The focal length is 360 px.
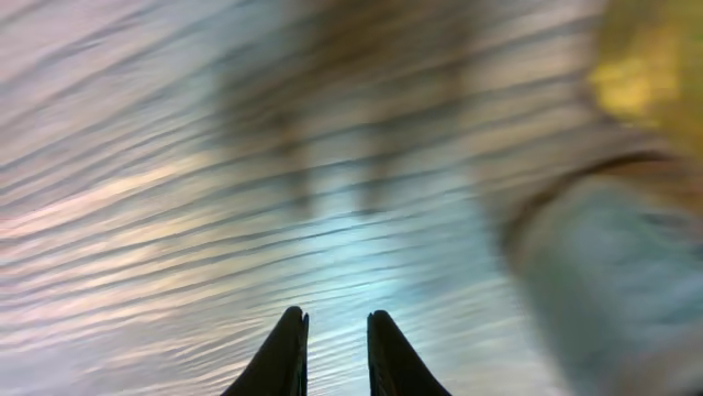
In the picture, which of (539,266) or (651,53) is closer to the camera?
(651,53)

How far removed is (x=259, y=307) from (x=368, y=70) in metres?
0.09

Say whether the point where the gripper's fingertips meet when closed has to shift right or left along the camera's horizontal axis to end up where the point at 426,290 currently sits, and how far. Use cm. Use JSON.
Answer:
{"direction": "right", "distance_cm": 2.9}

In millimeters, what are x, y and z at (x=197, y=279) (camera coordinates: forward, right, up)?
(124, -53, -29)

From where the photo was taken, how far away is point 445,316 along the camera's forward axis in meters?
0.14

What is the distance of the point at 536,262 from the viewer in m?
0.11

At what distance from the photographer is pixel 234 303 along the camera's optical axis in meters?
0.13

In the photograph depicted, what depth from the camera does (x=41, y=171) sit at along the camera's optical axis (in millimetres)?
101

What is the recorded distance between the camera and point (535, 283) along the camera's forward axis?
0.12 m

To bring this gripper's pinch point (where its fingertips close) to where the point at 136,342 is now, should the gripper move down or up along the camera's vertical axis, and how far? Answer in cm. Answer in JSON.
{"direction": "down", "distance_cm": 2.4}

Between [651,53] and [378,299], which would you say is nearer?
[651,53]

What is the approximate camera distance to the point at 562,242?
10.7 centimetres

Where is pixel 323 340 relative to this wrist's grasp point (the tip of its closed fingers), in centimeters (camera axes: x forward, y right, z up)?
(4.8, -1.0, -2.3)

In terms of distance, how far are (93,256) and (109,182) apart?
0.03 m

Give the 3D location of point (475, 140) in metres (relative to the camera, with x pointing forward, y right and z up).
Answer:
(0.099, 0.035, 0.016)

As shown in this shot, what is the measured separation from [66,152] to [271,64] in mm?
64

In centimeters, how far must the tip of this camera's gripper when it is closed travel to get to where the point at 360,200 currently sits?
3.7

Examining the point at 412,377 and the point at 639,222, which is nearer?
the point at 412,377

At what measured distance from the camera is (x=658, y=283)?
0.330 ft

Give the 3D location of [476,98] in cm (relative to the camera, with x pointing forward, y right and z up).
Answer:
(9.3, 3.4, 2.6)

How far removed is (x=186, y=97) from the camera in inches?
3.61

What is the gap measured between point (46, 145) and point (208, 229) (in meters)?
0.05

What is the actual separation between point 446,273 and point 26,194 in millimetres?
135

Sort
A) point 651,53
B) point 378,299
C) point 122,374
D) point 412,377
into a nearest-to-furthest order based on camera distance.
point 412,377, point 651,53, point 378,299, point 122,374

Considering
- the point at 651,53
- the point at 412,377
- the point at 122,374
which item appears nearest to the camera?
the point at 412,377

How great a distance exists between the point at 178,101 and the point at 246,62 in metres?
0.02

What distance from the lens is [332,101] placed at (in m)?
0.09
